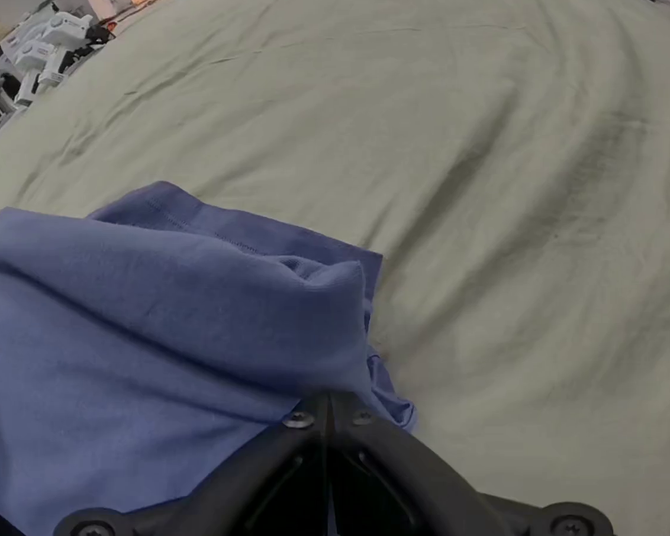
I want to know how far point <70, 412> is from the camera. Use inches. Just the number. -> 4.5
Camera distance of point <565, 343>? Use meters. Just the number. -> 0.099
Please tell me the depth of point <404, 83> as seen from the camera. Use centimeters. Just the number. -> 18.6
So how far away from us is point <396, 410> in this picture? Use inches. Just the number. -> 4.2
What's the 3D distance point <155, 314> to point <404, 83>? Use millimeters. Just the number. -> 187
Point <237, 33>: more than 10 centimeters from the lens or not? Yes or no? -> yes
